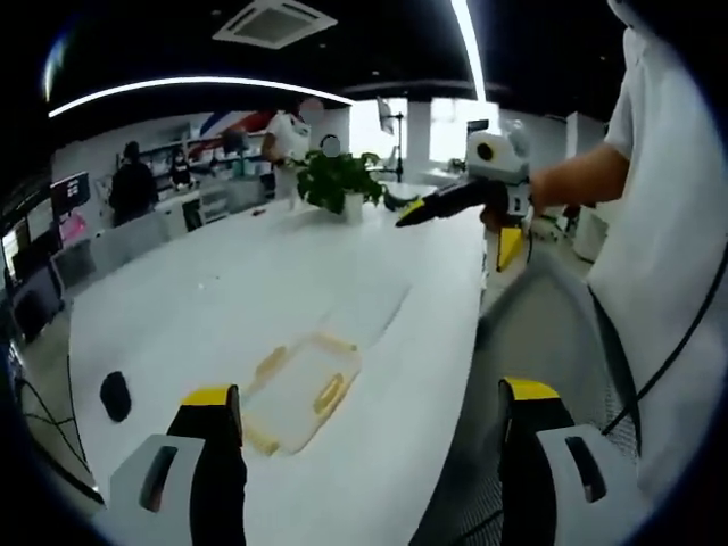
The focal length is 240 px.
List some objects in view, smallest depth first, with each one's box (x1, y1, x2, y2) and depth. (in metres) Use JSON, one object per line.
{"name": "gray mesh chair", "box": [454, 250, 618, 462], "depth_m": 0.251}
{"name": "black object", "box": [396, 179, 508, 228], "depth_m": 0.301}
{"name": "green potted plant", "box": [293, 150, 384, 223], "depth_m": 0.857}
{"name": "green potted plant", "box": [447, 158, 466, 174], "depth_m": 4.140}

